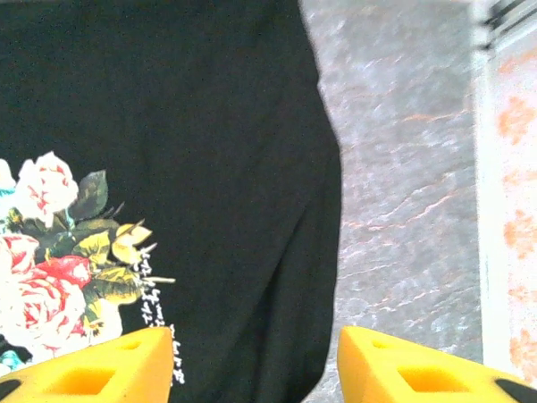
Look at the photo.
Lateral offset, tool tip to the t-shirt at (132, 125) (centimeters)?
11.2 left
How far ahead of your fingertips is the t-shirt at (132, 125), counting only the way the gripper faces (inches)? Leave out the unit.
9.9
